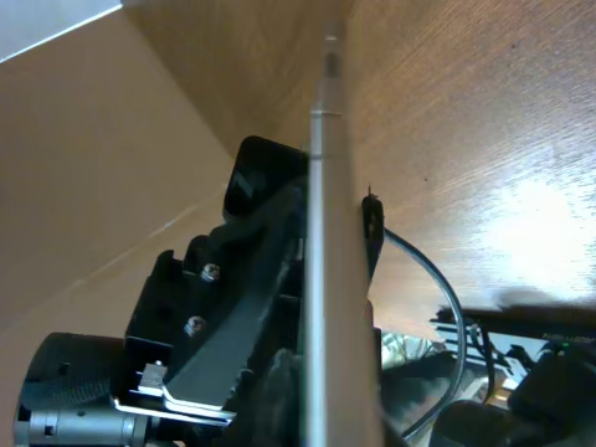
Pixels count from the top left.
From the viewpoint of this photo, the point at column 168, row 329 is 15.1 centimetres away.
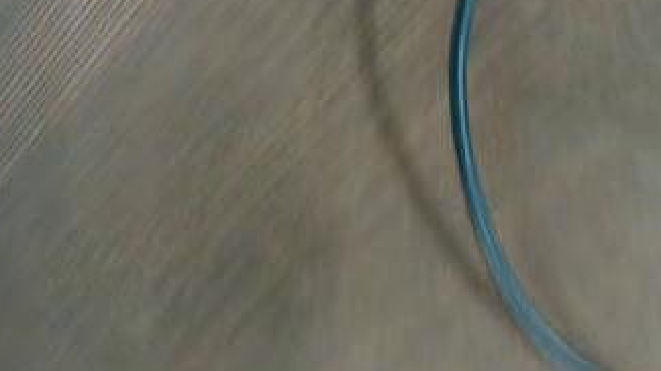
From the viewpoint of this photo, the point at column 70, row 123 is 24.8 centimetres away.
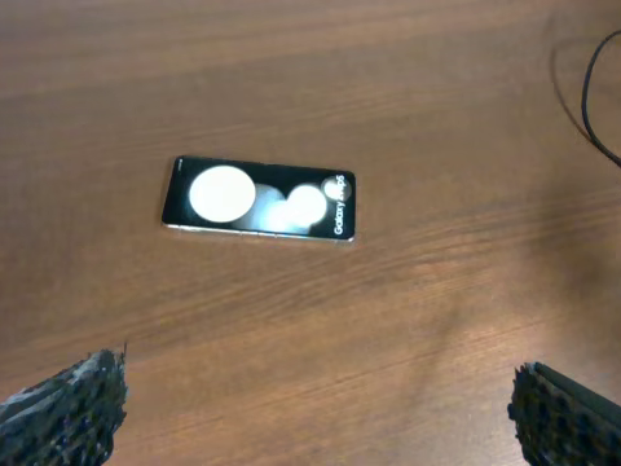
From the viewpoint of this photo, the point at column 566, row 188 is 40.4 centimetres away.
